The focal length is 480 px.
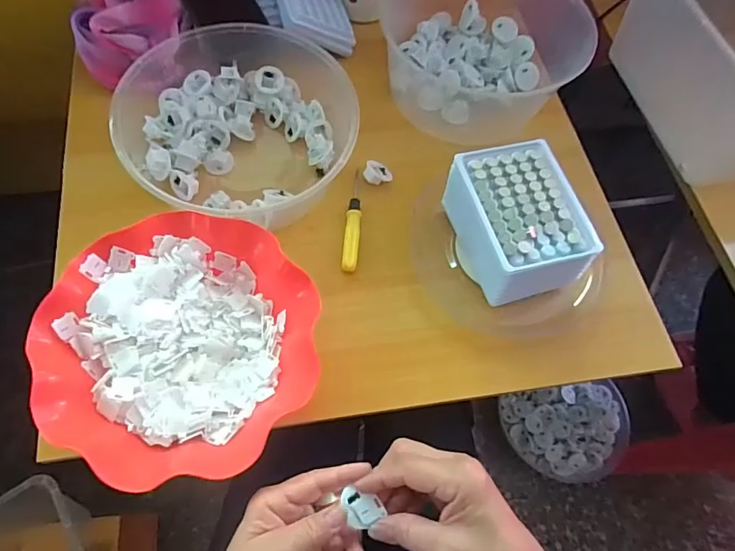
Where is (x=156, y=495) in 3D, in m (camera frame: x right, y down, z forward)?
(-0.389, 0.403, 0.848)

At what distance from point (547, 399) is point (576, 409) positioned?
0.174ft

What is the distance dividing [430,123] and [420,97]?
0.034 meters

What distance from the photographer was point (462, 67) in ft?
1.972

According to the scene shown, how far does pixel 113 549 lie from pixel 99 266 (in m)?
0.462

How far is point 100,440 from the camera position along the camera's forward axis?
0.353 m

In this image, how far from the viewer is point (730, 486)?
104.5cm

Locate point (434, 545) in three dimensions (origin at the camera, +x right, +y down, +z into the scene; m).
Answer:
(0.041, 0.172, 0.307)

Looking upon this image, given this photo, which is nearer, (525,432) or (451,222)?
(451,222)

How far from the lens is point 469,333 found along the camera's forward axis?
18.39 inches

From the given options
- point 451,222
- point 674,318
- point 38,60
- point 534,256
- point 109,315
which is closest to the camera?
point 109,315

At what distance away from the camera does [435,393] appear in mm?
455

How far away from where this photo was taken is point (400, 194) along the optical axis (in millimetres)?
531

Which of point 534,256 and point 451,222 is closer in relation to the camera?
point 534,256

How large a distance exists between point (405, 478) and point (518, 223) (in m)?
0.246

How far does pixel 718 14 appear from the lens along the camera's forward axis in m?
0.737

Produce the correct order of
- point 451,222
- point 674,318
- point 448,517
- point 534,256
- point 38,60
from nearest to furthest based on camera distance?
point 448,517 → point 534,256 → point 451,222 → point 38,60 → point 674,318

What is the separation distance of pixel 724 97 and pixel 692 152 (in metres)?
0.081

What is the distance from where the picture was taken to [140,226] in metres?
0.412

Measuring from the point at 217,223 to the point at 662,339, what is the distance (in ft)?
1.459

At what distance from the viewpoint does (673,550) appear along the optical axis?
955 mm

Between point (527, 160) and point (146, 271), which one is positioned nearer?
point (146, 271)

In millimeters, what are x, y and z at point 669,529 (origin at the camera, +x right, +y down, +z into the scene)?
(575, 488, 962)
